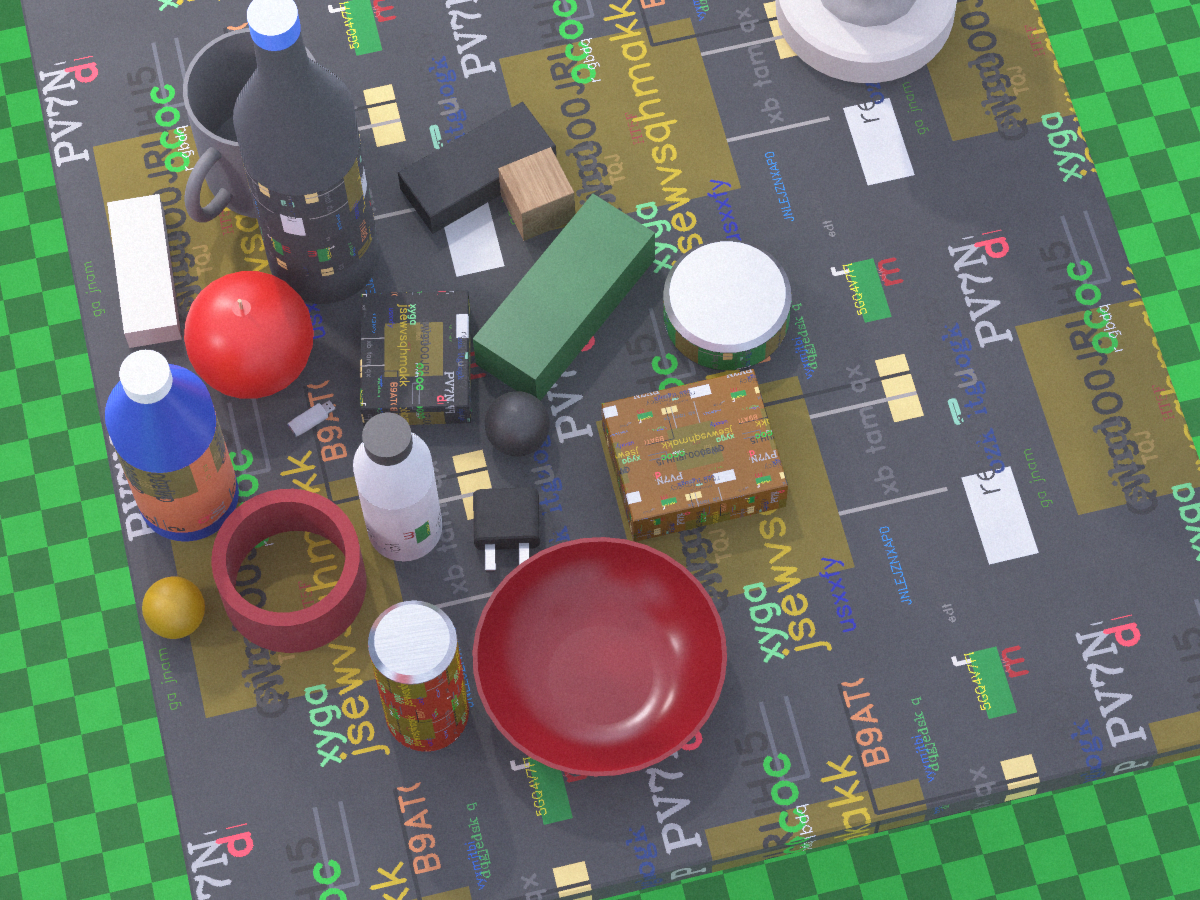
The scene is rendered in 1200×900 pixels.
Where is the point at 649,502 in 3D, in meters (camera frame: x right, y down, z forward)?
(0.032, 0.034, 1.921)

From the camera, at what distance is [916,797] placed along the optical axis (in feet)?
6.149

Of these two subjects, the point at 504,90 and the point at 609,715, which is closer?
the point at 609,715

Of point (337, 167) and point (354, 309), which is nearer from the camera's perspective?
point (337, 167)

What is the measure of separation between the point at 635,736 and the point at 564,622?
0.297 feet

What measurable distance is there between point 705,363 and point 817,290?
0.097 metres

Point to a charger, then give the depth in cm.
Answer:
(506,521), 193.5 cm

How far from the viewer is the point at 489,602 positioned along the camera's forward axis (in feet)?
6.198

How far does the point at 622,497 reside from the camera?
6.409 ft

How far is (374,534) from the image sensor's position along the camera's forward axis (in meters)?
1.922

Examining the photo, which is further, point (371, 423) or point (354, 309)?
point (354, 309)

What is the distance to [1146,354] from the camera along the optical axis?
1.998 metres

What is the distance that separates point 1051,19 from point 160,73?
3.425 ft

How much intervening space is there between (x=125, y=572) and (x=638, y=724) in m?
0.846

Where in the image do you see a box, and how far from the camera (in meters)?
(416,356), 1.977 meters

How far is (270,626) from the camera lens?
6.168ft

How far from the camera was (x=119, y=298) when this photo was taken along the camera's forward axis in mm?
2029

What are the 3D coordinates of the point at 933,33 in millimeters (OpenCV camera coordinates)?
(230, -287, 2065)

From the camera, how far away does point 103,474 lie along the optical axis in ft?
8.700
